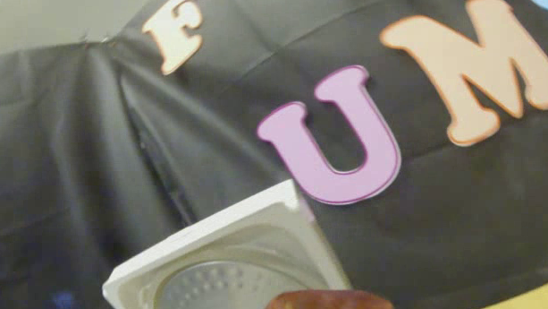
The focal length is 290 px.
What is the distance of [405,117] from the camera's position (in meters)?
0.491

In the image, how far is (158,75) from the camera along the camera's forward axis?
0.617 meters

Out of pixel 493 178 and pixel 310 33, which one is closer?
pixel 493 178

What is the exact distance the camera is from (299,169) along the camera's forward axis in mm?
557

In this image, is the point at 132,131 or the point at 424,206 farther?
the point at 132,131

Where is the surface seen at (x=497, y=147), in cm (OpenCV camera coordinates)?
(41.3, -5.1, 41.7)

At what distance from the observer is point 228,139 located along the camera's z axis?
1.954 feet

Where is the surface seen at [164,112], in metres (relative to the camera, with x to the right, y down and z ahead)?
(-0.243, -0.119, 0.610)

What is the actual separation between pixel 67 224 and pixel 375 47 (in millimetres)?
834

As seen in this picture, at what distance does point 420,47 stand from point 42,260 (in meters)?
1.031

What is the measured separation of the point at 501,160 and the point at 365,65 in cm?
32.5

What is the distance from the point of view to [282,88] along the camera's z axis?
0.545m

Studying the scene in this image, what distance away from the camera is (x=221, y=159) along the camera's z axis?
1.944 feet

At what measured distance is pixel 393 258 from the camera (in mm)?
485

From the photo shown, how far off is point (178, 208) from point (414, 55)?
0.603 metres

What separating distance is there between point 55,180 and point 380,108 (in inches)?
31.18

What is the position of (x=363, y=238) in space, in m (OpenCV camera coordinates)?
(0.175, 0.176, 0.506)

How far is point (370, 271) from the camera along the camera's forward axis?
49.6 centimetres

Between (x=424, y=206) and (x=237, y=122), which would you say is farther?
(x=237, y=122)

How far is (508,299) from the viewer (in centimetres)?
36.9

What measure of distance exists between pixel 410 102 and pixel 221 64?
38.6 cm
